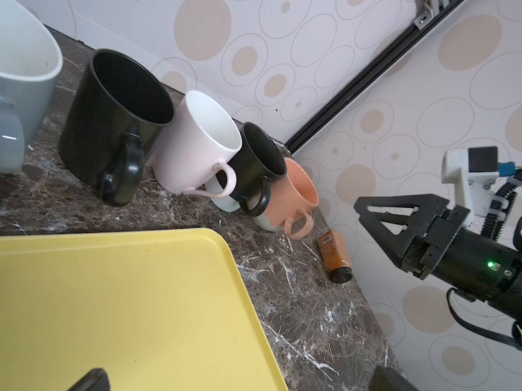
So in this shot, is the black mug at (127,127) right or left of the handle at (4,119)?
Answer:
right
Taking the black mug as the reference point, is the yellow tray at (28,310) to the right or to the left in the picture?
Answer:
left
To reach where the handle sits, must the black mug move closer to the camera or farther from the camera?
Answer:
closer
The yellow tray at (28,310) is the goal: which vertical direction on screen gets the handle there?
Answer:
down
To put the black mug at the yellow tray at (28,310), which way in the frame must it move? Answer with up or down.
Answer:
down
